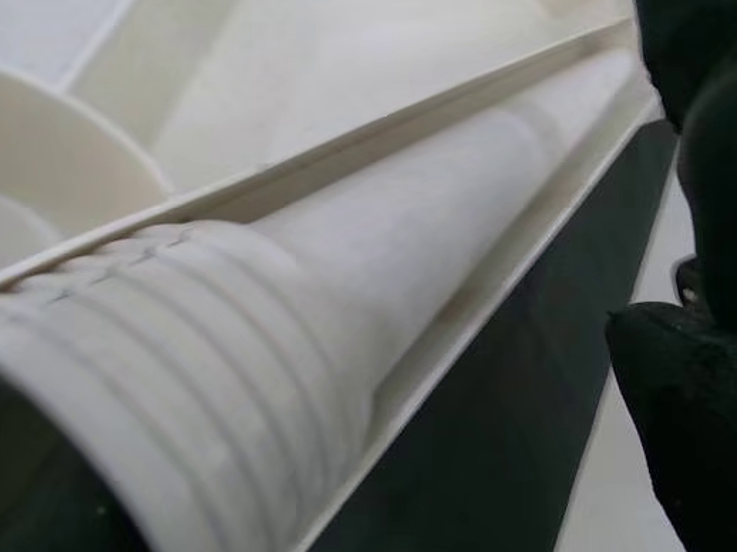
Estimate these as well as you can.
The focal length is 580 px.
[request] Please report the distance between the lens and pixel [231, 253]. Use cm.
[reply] 7.2 centimetres
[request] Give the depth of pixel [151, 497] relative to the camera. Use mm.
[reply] 71 millimetres
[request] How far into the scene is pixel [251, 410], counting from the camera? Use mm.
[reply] 77 millimetres
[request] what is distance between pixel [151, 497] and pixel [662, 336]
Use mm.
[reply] 70 millimetres
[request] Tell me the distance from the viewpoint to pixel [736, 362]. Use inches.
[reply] 2.5 inches
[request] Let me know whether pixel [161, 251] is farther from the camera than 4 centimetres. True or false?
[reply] true
